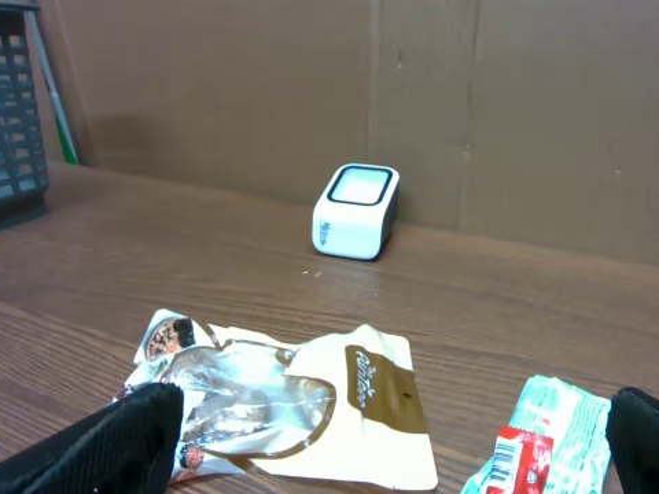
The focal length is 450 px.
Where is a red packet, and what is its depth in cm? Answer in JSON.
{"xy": [525, 448], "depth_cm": 27.7}
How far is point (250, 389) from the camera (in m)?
0.325
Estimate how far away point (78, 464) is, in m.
0.066
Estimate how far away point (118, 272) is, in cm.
51.2
